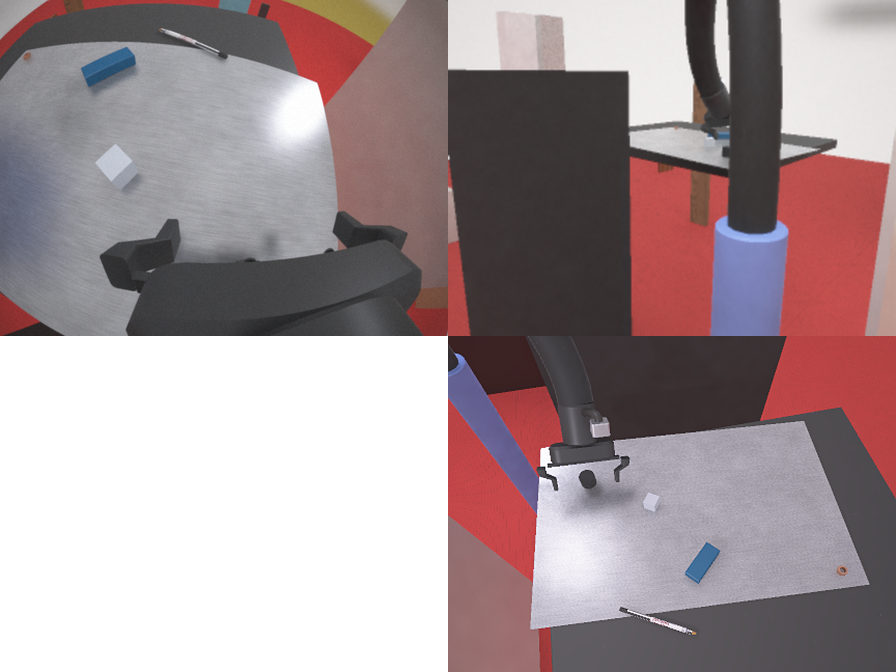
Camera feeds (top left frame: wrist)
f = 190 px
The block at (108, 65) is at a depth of 19.2 centimeters.
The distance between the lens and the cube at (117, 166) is 14.1 centimeters.
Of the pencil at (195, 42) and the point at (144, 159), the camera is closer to the point at (144, 159).
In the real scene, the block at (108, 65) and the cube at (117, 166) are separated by 15.0 centimeters, point to point.
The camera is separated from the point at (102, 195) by 15.2 centimeters.
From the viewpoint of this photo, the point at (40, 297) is 9.5 centimeters away.
